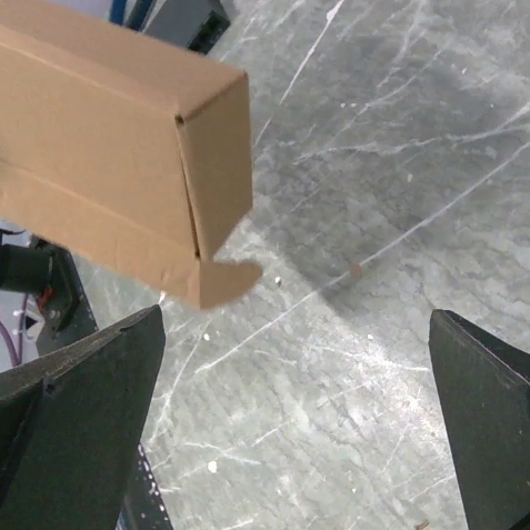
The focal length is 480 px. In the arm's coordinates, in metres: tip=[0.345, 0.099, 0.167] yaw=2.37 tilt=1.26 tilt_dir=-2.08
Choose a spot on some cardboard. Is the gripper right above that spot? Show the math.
Cardboard: pixel (108, 155)
Spot straight below the gripper: (488, 358)
Error right in the picture: about -0.124 m
Error up in the picture: about 0.099 m
Picture right, in the arm's axes = (cos(yaw), sin(yaw)) = (cos(2.37), sin(2.37)) = (-0.717, 0.697)
Picture up, in the arm's axes = (-sin(yaw), cos(yaw)) = (-0.697, -0.717)
Move = error right * picture right + error up * picture up = -0.124 * (-0.717, 0.697) + 0.099 * (-0.697, -0.717) = (0.020, -0.157) m
Goal = tip + move = (0.345, 0.099) + (0.020, -0.157) = (0.365, -0.058) m
Length of the move = sqrt(0.020^2 + (-0.157)^2) = 0.158 m
Lined up (within 0.02 m)? 0.158 >= 0.02, so no
